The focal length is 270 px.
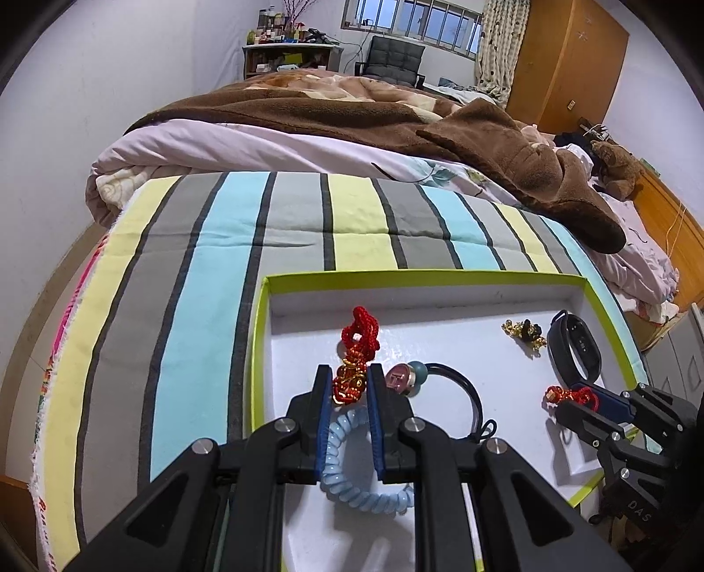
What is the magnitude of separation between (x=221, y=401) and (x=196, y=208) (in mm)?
166

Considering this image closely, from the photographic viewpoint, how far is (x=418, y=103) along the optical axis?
0.690 m

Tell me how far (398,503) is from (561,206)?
0.537 meters

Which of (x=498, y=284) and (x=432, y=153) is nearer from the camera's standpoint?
(x=498, y=284)

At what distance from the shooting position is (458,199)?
272 millimetres

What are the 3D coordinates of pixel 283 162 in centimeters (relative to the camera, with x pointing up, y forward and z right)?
(21.9, 37.2, -9.9)

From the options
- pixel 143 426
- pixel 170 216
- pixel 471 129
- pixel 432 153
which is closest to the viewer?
pixel 143 426

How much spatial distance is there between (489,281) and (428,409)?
9.5cm

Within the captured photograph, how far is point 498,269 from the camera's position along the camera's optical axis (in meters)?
0.213

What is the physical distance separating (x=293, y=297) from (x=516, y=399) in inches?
5.91

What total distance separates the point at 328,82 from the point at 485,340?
3.704ft

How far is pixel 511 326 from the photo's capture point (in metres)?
0.171

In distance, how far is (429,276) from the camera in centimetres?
15.0

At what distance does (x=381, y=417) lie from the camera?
82 millimetres

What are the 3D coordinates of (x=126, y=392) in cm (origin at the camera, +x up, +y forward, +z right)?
(-5.0, 10.8, -12.4)

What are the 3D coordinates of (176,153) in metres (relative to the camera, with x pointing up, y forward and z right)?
(0.252, 0.337, -0.288)

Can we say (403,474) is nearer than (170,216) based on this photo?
Yes

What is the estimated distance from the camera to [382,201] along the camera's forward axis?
0.230 metres

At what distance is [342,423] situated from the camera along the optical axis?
4.58 inches

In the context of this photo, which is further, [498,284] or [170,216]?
[170,216]

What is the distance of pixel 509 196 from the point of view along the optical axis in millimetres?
410

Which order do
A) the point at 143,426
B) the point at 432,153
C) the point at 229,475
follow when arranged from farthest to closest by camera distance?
the point at 432,153
the point at 143,426
the point at 229,475

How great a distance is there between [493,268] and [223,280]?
8.46 inches
